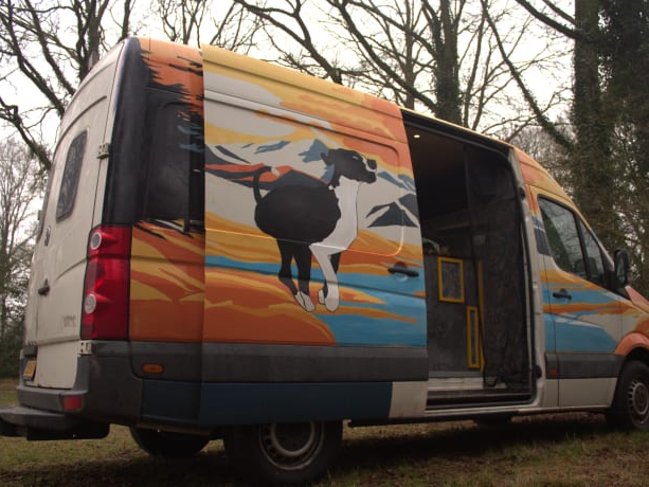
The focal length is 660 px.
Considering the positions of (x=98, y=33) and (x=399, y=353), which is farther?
(x=98, y=33)

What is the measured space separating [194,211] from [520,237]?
132 inches

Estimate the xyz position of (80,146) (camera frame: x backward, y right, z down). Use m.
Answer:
(-4.30, -1.56, -0.62)

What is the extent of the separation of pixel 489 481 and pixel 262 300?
1.89 metres

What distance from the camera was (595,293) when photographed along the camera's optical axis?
251 inches

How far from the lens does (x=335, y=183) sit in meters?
4.43

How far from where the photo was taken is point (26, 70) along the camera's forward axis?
16.7m

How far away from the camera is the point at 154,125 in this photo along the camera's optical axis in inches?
152

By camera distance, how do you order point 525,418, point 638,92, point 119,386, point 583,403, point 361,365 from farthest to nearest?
point 638,92 → point 525,418 → point 583,403 → point 361,365 → point 119,386

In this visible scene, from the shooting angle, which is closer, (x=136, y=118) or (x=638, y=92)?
(x=136, y=118)

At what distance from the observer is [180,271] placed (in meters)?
3.74

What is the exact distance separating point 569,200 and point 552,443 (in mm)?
2415

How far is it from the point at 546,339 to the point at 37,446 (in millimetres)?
4904

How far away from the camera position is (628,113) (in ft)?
46.4

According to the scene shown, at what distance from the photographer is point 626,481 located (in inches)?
167

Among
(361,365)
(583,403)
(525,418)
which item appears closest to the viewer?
(361,365)

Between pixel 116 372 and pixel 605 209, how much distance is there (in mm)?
11557

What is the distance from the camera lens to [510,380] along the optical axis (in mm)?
6024

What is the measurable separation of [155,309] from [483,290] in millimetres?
3809

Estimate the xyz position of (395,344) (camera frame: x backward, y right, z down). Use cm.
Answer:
(-447, 48, 69)

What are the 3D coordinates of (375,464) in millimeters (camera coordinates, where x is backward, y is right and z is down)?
(-5012, 387, 1679)

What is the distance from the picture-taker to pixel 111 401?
3504 mm

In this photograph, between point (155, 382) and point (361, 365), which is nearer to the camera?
point (155, 382)
